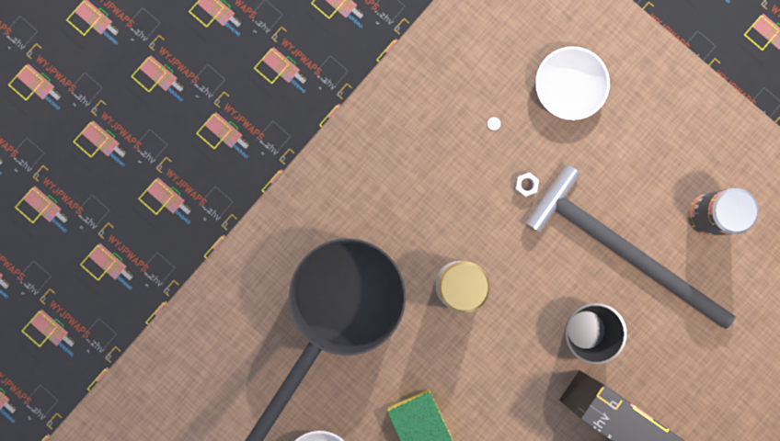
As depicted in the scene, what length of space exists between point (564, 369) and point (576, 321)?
0.254 feet

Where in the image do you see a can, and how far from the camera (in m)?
(463, 286), 1.394 m

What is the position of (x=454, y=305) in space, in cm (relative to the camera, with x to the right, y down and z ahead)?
(9.3, 12.2, 139.3)

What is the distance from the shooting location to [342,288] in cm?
150.0

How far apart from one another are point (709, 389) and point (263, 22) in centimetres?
128.0

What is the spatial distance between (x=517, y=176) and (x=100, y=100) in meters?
1.126

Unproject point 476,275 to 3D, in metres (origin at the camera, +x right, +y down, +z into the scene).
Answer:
(0.123, 0.078, 1.395)

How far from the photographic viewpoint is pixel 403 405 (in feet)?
4.804

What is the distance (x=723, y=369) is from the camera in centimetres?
149.9

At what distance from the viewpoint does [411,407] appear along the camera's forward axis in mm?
1464

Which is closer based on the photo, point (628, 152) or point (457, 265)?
point (457, 265)

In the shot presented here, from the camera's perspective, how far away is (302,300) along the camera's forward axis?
4.918 ft

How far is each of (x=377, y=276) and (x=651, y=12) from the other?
3.615 feet

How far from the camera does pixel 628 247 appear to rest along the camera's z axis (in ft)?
4.859

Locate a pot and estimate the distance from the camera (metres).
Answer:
(338, 310), 1.499 metres

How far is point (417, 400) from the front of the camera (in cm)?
146.5

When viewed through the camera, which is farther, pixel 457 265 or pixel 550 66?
pixel 550 66

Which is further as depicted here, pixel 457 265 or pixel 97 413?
pixel 97 413

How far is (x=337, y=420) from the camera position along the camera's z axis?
149.6 centimetres
